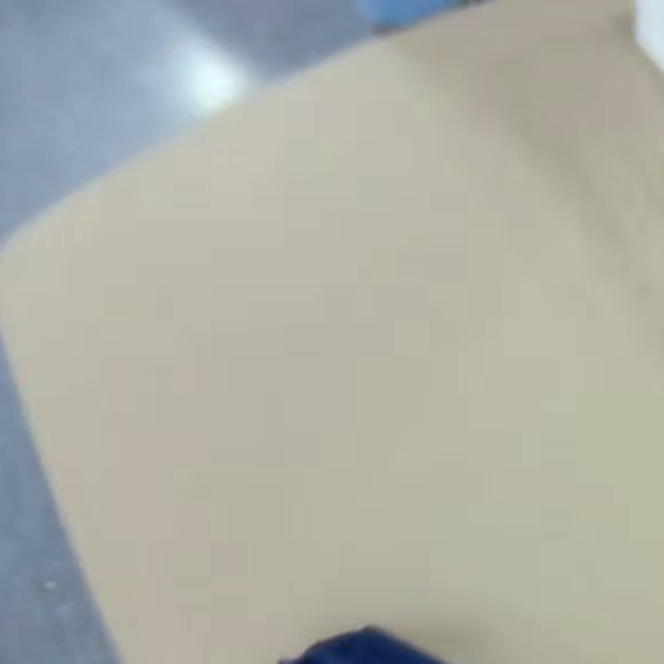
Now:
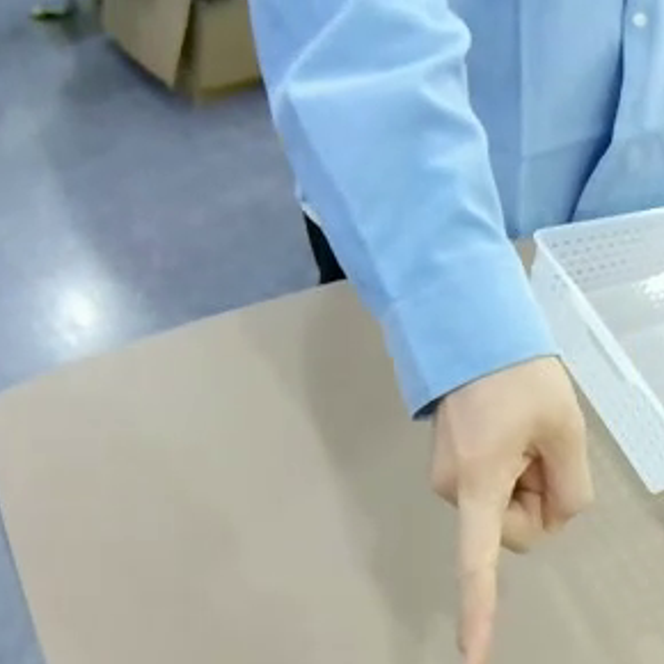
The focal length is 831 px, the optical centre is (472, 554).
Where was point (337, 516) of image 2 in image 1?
[405, 332]
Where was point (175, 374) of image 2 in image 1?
[201, 178]
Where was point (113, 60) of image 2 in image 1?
out of view
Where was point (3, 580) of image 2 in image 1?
hidden
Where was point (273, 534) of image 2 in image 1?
[327, 363]
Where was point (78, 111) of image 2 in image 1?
out of view
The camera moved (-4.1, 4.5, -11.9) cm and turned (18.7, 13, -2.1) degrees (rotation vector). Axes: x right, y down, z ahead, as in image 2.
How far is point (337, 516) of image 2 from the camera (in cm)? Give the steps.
Same point in image 1: (405, 332)
Lens distortion: small
Without the rotation = (405, 332) rotated by (-18.7, -13, 2.1) degrees = (216, 600)
Disparity in x = 216 - 337 = -121 px
Pixels from centre = 216 - 472 = -256 px
Depth = (focal length * move right - pixels from centre * move ahead) / disparity = (831 * (-4.1) - (-256) * (-11.9)) / (-121) = (-3407.1 - 3046.4) / (-121) = -6453.5 / (-121) = 53.3 cm
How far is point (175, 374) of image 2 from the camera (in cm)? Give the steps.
Same point in image 1: (201, 178)
Lens distortion: too large to triangulate
Depth by eye: about 55.3 cm
